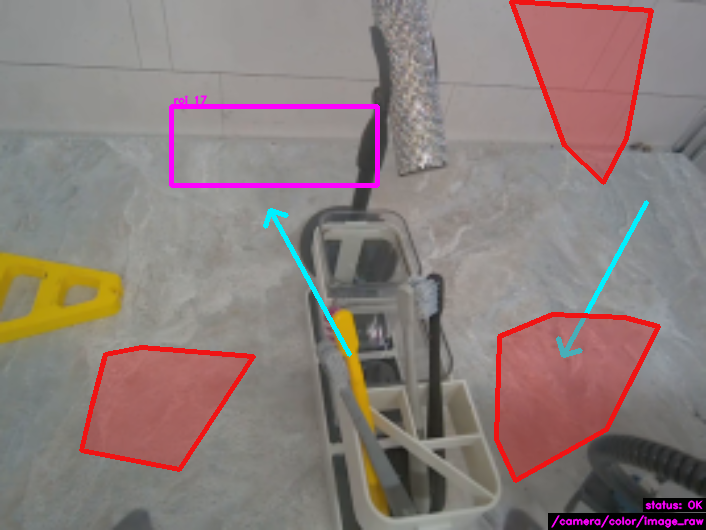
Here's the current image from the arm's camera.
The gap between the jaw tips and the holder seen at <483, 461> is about 18.4 cm.
